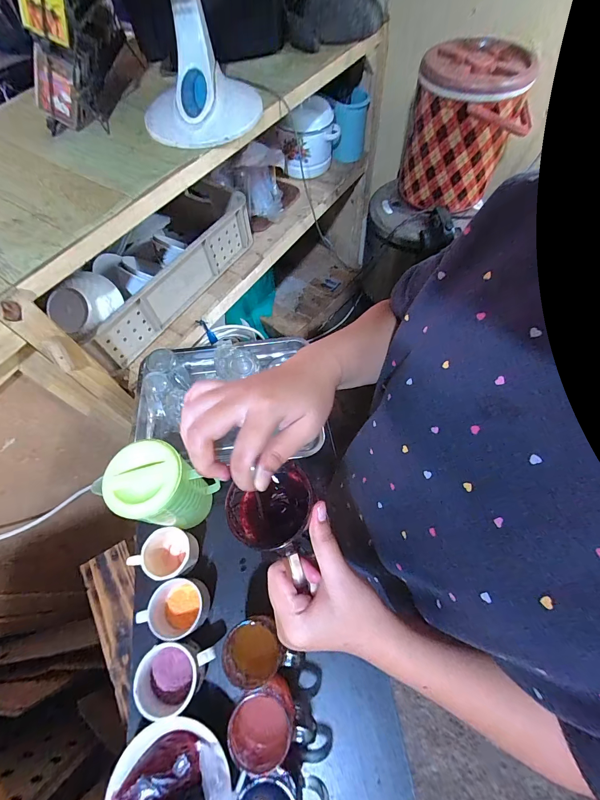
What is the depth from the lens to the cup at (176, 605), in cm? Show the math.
Opposite edges: (200, 581), (154, 637)
Physical span parallel to the image plane ≈ 11.4 cm
Apparent span = √((200 - 154)² + (637 - 581)²) = 72 px
Focal length ≈ 340 px
Distance = focal length · physical span / apparent span = 340 · 11.4 / 72 = 53.8 cm
